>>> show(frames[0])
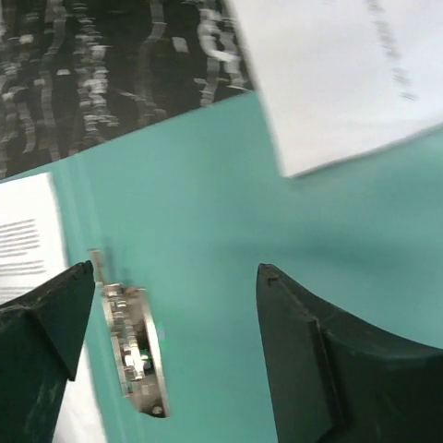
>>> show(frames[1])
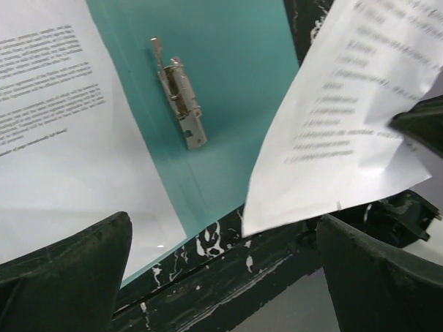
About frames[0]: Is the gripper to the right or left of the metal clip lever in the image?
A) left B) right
B)
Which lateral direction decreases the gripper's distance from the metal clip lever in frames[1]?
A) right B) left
B)
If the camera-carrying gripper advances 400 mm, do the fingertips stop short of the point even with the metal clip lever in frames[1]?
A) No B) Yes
A)
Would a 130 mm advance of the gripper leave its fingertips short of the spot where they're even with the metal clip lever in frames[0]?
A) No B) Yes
A)
